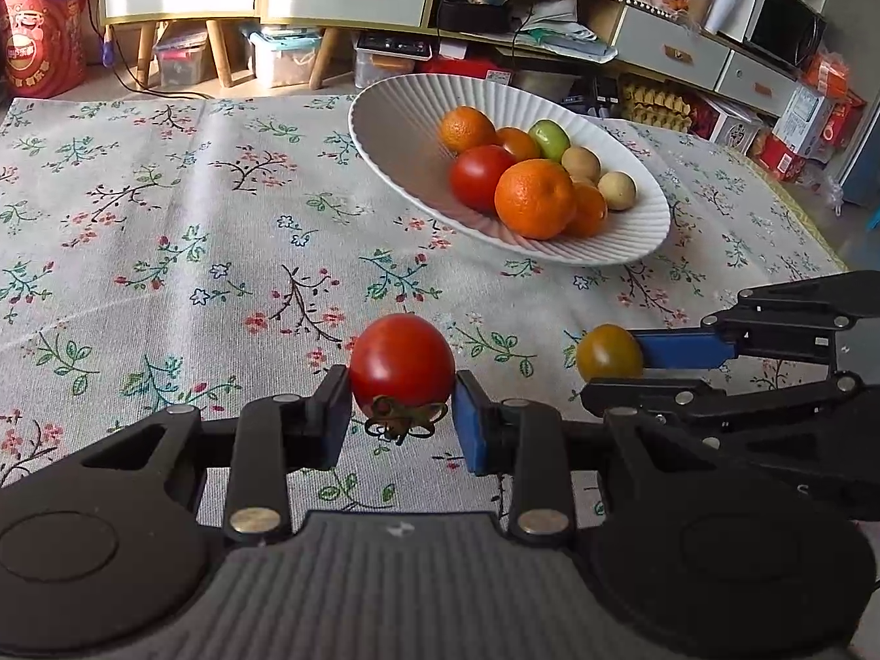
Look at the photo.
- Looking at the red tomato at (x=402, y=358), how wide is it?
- 3.1 cm
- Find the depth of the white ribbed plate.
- 30.0 cm
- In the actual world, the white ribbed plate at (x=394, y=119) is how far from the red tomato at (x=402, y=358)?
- 20.1 cm
